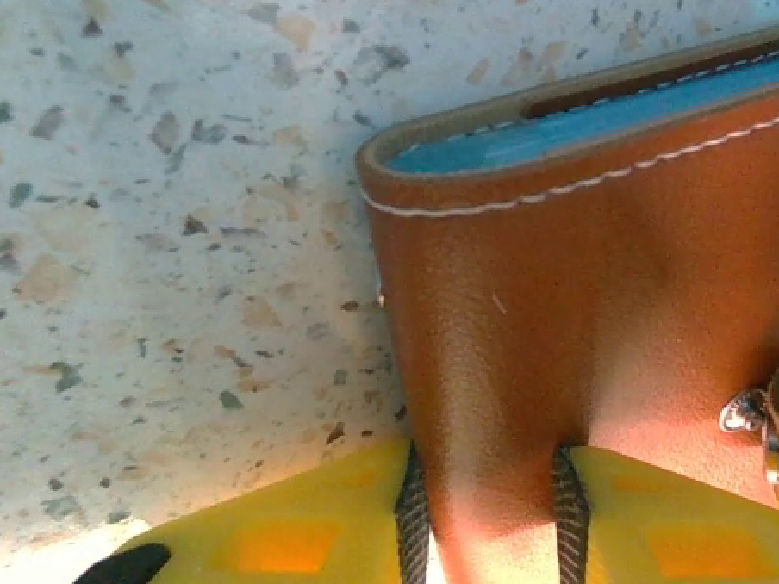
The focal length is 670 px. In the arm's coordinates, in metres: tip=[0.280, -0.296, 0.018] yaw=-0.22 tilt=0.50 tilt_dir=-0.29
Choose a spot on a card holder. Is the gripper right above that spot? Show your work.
Card holder: at (605, 285)
Spot straight below the gripper: (493, 478)
Error right in the image ≈ 0.009 m
Error up in the image ≈ 0.035 m
Image right, in the arm's axes = (cos(yaw), sin(yaw)) = (cos(-0.22), sin(-0.22)) = (0.976, -0.218)
Image up, in the arm's axes = (-sin(yaw), cos(yaw)) = (0.218, 0.976)
Move = error right * image right + error up * image up = 0.009 * (0.976, -0.218) + 0.035 * (0.218, 0.976) = (0.016, 0.032) m
Goal = tip + move = (0.280, -0.296) + (0.016, 0.032) = (0.296, -0.264) m
Distance to move = sqrt(0.016^2 + 0.032^2) = 0.036 m
Lined up (within 0.02 m)? 0.036 >= 0.02, so no
